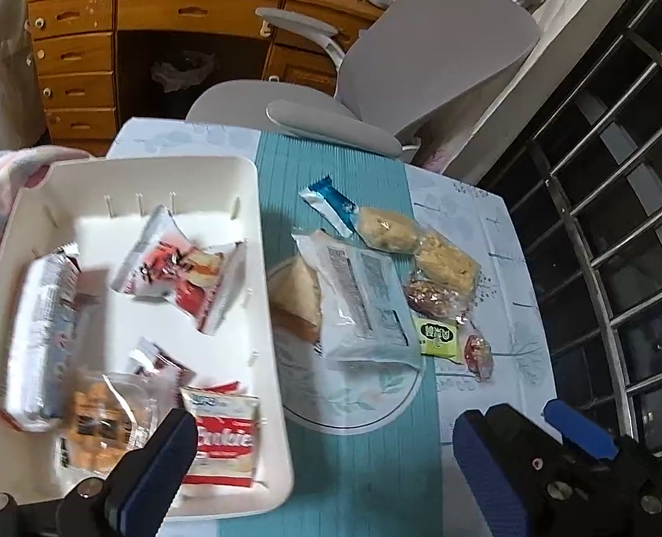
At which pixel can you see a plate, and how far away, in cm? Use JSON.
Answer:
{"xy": [353, 416], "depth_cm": 35.1}

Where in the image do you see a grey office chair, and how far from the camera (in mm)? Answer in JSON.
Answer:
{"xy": [417, 59], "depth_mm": 679}

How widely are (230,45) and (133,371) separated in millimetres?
1542

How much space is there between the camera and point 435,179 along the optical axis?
23.82 inches

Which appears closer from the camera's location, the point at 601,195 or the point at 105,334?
the point at 105,334

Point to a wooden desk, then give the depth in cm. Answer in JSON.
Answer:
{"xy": [87, 47], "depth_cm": 84.3}

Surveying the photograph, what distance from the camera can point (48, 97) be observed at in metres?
0.954

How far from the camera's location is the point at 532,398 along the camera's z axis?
43.9cm

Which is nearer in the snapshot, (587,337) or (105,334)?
(105,334)

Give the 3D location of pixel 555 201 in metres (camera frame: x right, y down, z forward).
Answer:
(0.484, -0.161, 0.673)

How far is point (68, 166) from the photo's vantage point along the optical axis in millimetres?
299

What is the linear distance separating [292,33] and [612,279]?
3.425 feet

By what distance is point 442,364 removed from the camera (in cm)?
41.8

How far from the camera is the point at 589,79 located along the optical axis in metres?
0.571

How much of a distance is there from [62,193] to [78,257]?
0.254 ft

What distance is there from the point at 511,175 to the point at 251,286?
76.8 cm

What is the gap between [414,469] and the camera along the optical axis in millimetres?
339

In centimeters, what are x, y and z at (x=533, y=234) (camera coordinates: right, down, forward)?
(45.8, -9.1, 73.3)

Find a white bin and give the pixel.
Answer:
(253, 252)

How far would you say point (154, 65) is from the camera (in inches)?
50.08

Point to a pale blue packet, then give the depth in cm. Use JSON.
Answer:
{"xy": [365, 301], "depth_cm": 36.0}

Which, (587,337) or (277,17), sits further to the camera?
(277,17)

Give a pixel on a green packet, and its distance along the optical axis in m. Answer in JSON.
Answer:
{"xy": [438, 336], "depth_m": 0.415}
